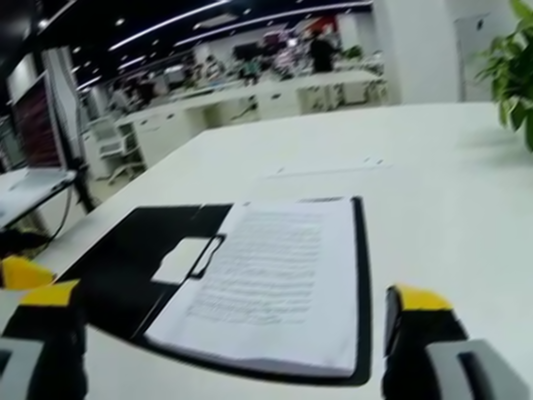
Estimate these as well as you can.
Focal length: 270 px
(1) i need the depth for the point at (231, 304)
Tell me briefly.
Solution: Looks like 0.9 ft.
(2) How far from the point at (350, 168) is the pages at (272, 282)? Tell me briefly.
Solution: Around 1.1 ft.
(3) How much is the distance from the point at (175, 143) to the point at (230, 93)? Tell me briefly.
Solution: It comes to 2.8 ft.
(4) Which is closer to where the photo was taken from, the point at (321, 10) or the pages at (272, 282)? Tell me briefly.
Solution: Should be the pages at (272, 282).
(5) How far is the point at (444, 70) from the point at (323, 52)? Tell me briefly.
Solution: 7.7 ft or so.
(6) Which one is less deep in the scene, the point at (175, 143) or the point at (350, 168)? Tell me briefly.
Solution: The point at (350, 168) is closer to the camera.
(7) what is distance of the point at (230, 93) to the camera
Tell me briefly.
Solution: I'd estimate 9.4 ft.
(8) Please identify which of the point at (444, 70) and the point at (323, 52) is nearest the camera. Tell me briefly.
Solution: The point at (444, 70), by the look of it.
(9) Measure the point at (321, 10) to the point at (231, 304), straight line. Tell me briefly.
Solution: Roughly 22.7 ft.
